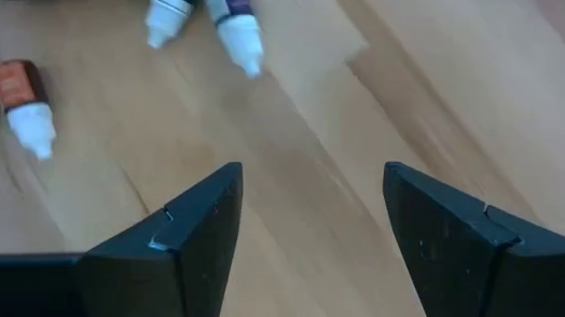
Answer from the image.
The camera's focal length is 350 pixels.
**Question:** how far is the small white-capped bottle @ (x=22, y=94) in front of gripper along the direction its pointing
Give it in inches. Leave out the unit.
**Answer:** 2.4

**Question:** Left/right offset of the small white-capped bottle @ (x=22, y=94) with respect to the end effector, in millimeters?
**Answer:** 135 to the left

